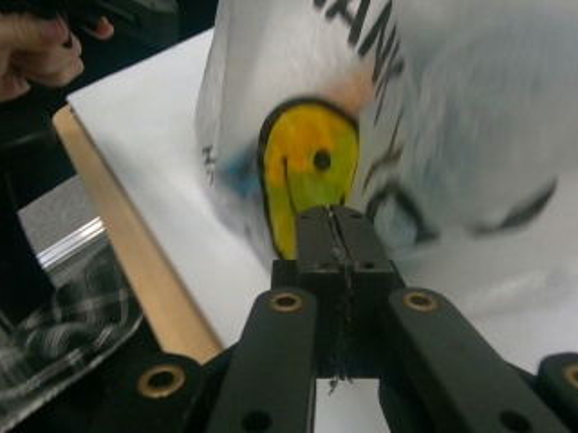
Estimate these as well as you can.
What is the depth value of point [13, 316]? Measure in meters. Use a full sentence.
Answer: In camera coordinates, point [13, 316] has a depth of 0.514 meters.
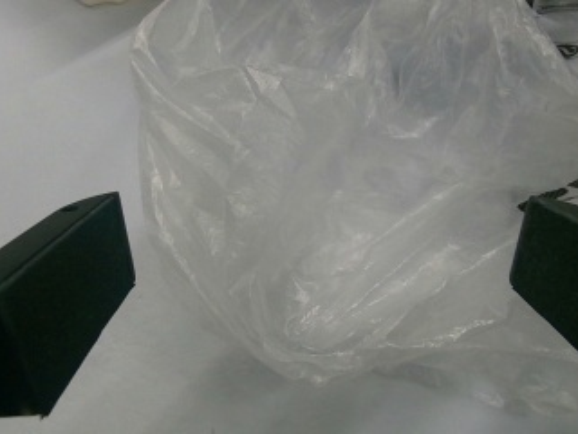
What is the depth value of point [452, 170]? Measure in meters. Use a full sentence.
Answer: In camera coordinates, point [452, 170] has a depth of 0.167 meters.
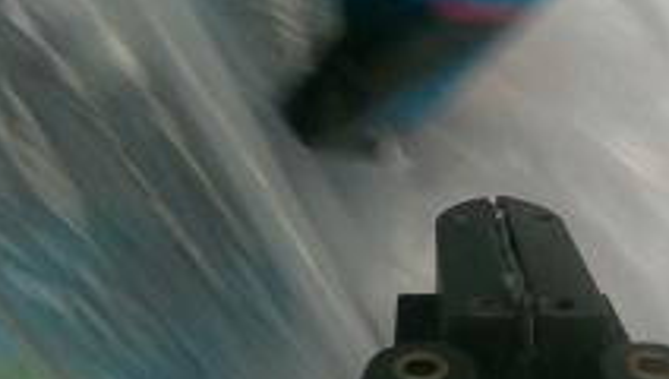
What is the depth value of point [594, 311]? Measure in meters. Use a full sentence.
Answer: In camera coordinates, point [594, 311] has a depth of 0.077 meters.
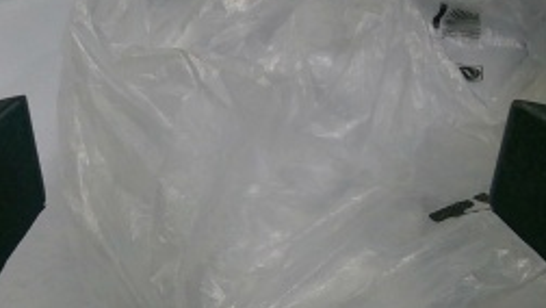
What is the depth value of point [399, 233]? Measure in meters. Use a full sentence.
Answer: In camera coordinates, point [399, 233] has a depth of 0.193 meters.
